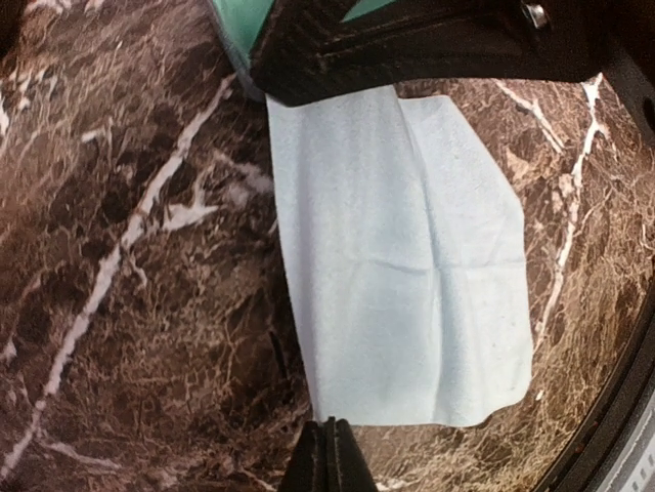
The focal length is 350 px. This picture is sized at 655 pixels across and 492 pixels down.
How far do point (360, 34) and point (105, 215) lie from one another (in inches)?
4.15

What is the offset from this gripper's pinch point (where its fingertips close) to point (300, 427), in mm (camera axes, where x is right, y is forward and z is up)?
(-9, 22, -10)

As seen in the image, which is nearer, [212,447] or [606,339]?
[212,447]

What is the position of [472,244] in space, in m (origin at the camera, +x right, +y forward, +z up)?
(0.059, 0.125, 0.001)

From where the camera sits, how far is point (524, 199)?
0.141 metres

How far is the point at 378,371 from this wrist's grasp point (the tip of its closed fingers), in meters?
0.029

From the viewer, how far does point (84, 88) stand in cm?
11.8

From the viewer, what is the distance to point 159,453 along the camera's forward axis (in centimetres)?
10.5

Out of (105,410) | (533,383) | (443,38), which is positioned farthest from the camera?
(533,383)

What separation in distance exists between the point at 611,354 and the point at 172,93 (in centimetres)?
25.0

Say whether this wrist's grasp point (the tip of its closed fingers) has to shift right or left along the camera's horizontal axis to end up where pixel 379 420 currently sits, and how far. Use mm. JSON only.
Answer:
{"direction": "right", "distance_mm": 19}

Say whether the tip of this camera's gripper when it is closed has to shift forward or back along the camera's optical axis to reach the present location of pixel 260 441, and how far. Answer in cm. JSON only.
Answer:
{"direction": "forward", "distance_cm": 1.9}

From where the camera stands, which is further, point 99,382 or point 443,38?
point 99,382

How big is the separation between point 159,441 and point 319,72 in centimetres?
12.9

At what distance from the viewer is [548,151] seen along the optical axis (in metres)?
0.148

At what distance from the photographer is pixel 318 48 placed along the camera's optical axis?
0.225 feet

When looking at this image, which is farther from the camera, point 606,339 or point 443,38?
point 606,339

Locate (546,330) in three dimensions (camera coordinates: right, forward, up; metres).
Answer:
(0.104, 0.134, -0.038)

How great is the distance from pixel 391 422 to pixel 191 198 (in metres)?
0.109

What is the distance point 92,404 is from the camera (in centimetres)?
10.4

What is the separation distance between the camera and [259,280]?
11.9 cm

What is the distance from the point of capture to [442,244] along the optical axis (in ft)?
0.399

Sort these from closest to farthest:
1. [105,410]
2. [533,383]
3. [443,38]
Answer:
[443,38], [105,410], [533,383]

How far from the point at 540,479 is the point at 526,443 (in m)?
0.029

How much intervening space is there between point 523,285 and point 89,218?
176 mm

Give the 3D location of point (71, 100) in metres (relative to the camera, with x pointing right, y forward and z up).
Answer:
(-0.107, 0.116, 0.063)

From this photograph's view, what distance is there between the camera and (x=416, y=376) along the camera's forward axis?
115 mm
